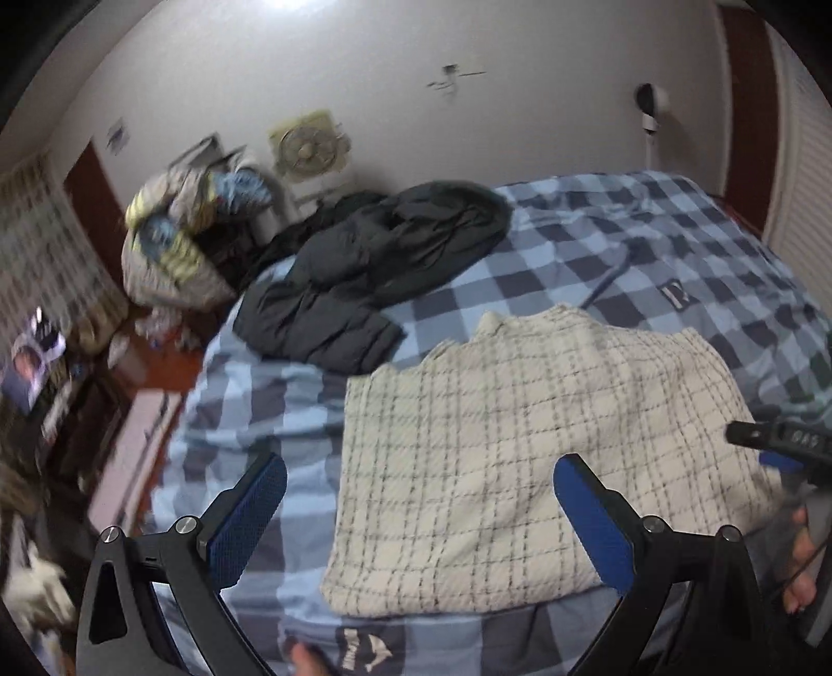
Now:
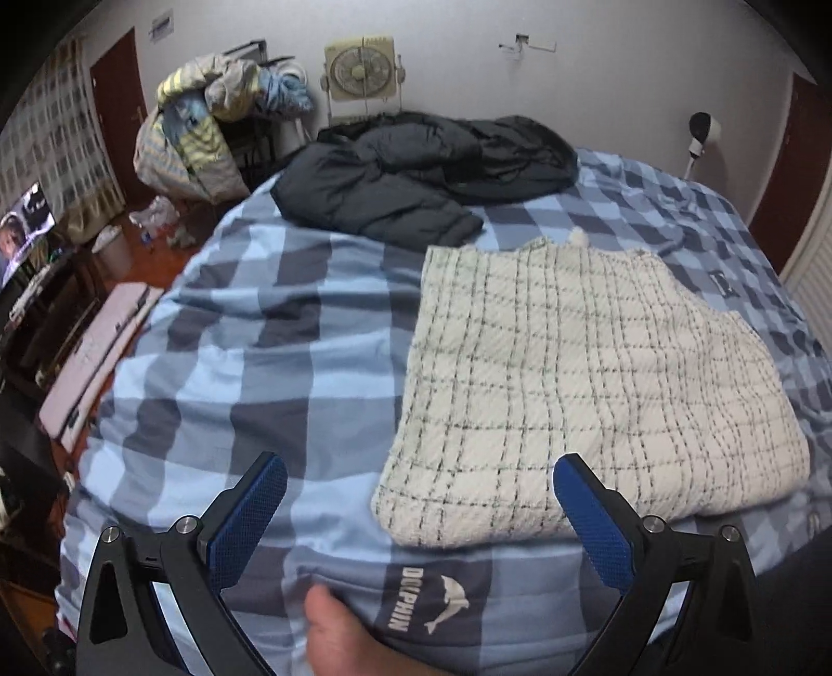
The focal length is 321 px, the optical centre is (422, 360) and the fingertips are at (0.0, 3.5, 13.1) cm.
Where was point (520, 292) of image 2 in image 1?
[423, 407]
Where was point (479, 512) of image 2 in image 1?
[377, 599]
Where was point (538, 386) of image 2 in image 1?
[438, 491]
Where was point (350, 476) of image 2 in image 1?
[311, 570]
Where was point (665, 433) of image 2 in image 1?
[554, 519]
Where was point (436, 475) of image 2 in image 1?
[359, 571]
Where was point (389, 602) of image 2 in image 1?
[343, 651]
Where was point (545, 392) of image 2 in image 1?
[441, 498]
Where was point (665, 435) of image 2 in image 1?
[554, 522]
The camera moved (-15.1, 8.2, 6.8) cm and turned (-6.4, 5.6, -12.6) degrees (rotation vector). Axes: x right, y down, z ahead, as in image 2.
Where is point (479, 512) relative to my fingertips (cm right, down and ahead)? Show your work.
In image 1: (377, 599)
Lens distortion: too large to triangulate
Estimated depth ≈ 20.0 cm
Right of the camera ≈ 3.9 cm
Down from the camera ≈ 10.4 cm
Offset = (right, down, depth) − fingertips = (3.9, 10.4, 20.0) − (0.0, 3.5, 13.1) = (3.9, 6.9, 6.9) cm
Between the fingers? no
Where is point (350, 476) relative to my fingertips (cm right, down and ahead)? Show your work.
In image 1: (311, 570)
Lens distortion: too large to triangulate
Estimated depth ≈ 24.4 cm
Right of the camera ≈ -5.8 cm
Down from the camera ≈ 9.4 cm
Offset = (right, down, depth) − fingertips = (-5.8, 9.4, 24.4) − (0.0, 3.5, 13.1) = (-5.8, 5.9, 11.3) cm
Between the fingers? no
